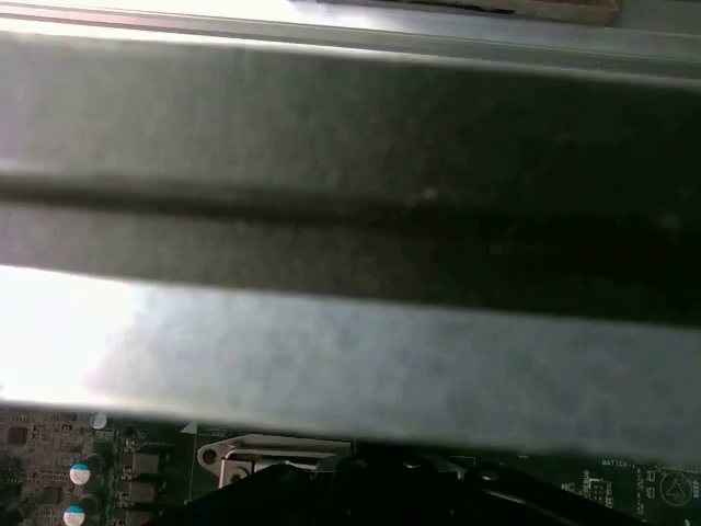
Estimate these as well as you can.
How far does the camera sit from point [82, 450]? No need to be exact. 165 mm.
If I'm looking through this camera, how far away is point [200, 465]? No need to be exact. 164 mm.
Check the photo: how much farther is point [111, 22] than point [32, 452]? No need to be exact. 41 mm.
Could you estimate how far point [594, 59] is from the camera? No need to be exact. 204 mm.
whats closer to the camera point [624, 53] or point [183, 429] Point [183, 429].
dist point [82, 450] to point [594, 59]? No need to be exact. 279 mm.
